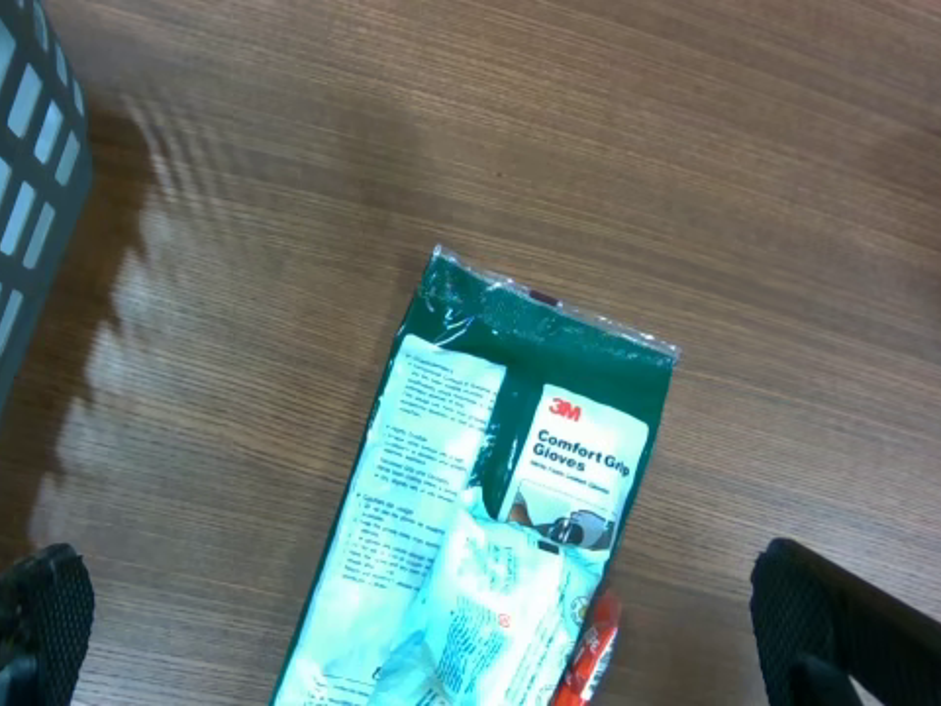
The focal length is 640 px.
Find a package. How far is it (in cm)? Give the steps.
Location: (493, 618)
Edges: (416, 596), (565, 665)
Size in the image = sqrt((565 - 416)^2 + (665 - 596)^2) = 164 px
True size ≈ 6.8 cm
Depth = focal length * true size / size in the image = 640 * 6.8 / 164 = 26.5 cm
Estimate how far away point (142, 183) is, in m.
0.306
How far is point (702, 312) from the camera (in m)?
0.337
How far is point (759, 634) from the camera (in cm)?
9.1
